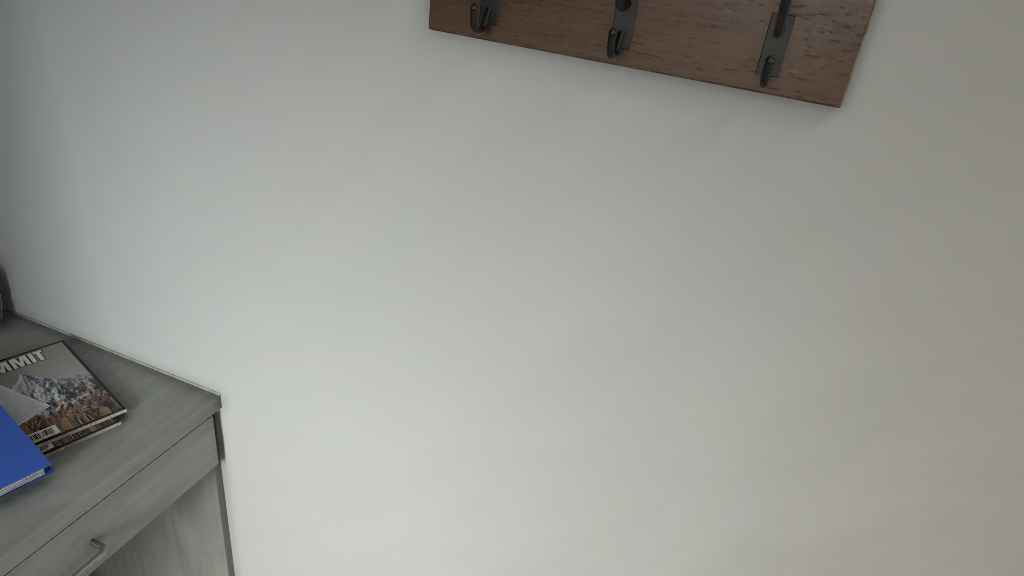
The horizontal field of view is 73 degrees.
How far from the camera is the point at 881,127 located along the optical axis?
2.225ft

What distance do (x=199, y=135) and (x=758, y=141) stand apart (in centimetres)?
77.8

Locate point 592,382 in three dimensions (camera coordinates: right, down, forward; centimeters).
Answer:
(10.9, 12.8, 93.7)

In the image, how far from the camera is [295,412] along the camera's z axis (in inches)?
47.36

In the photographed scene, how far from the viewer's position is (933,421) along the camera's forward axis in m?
0.781

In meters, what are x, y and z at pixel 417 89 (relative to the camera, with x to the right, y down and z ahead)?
(-0.116, -0.244, 0.853)

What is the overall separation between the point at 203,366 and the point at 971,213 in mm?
1174

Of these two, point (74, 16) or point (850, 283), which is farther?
point (74, 16)

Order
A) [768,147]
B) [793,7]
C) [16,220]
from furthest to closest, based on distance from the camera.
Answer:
[16,220]
[768,147]
[793,7]

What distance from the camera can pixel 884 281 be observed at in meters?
0.738

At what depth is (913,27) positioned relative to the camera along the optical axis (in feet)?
2.082

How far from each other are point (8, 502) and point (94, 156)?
1.773 feet

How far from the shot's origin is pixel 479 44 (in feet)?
2.621

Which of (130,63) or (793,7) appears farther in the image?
(130,63)

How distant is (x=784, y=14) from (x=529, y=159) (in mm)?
327

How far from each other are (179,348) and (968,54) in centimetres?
123.2

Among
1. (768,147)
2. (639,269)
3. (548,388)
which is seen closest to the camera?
(768,147)

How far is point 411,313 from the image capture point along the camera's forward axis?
100.8cm

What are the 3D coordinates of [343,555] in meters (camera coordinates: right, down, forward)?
(-0.322, 0.512, 1.327)

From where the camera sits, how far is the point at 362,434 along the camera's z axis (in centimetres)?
116.0

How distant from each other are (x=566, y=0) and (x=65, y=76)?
82.7 cm

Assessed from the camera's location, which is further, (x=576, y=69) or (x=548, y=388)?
(x=548, y=388)

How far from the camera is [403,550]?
4.100ft
